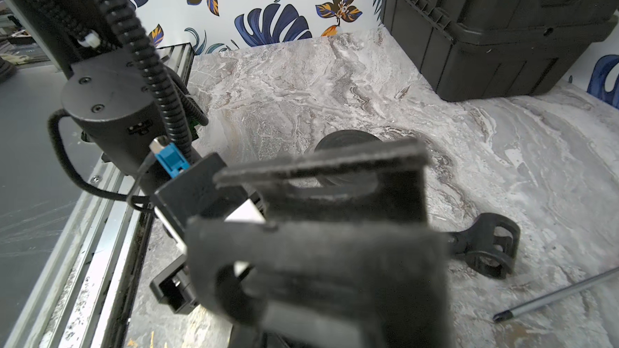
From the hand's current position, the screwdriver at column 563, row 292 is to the right.
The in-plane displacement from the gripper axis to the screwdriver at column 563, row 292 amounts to 0.242 metres right and 0.111 metres down.
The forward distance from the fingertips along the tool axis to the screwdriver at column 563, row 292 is 0.081 metres.
